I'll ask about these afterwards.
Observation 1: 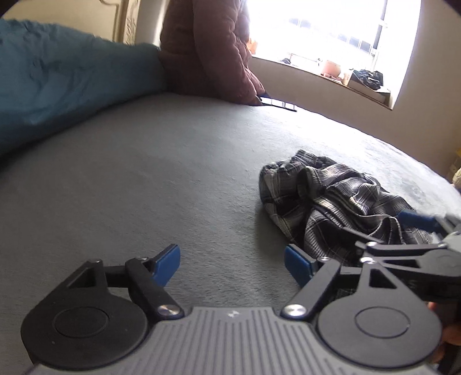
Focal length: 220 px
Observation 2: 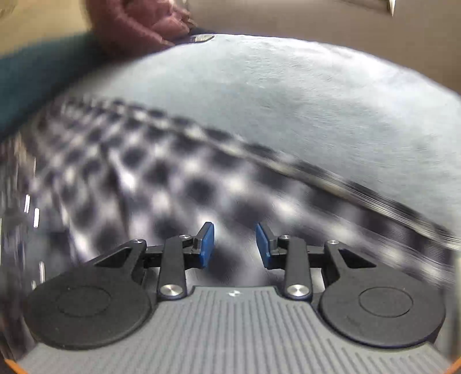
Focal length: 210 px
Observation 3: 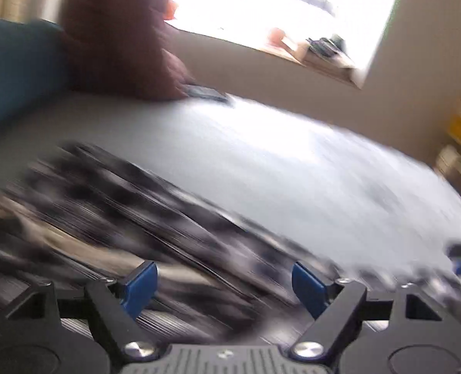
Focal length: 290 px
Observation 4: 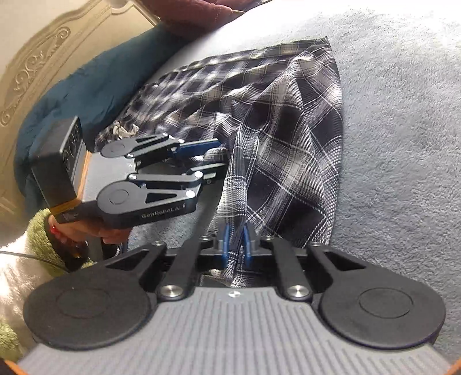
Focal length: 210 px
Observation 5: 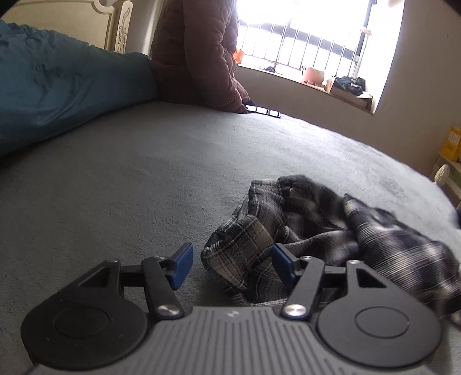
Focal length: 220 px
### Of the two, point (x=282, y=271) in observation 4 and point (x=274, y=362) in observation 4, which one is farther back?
Point (x=282, y=271) in observation 4 is further away.

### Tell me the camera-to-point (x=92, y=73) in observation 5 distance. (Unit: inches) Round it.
That's 15 inches.

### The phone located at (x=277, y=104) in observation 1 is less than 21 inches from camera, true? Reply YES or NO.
NO

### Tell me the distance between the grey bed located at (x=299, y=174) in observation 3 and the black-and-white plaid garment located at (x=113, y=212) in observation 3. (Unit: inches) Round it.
Straight line: 14 inches.

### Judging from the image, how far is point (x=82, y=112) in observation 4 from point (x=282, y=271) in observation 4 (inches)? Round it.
Roughly 36 inches in a straight line.

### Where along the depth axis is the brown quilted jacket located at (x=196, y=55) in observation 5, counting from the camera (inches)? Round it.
It's roughly 23 inches from the lens.

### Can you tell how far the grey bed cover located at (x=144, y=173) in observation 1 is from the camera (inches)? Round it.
Looks like 11 inches.

